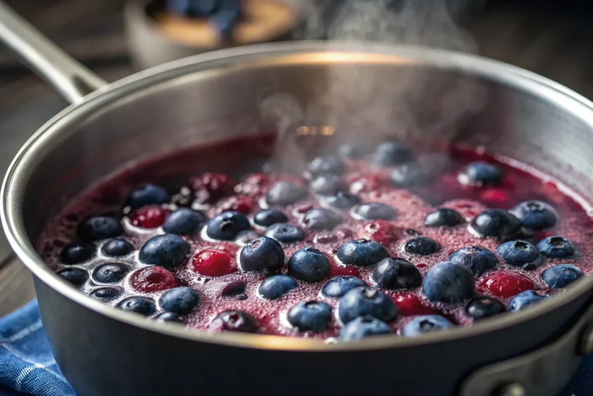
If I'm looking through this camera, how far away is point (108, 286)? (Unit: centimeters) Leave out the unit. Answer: 33.4
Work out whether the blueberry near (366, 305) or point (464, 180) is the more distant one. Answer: point (464, 180)
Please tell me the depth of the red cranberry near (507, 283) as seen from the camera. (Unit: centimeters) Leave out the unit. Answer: 32.0
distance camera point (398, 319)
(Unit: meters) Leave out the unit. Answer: 0.305
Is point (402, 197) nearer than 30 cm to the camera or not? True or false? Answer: false
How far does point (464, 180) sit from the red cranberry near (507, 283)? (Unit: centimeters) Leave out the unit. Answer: 9.0
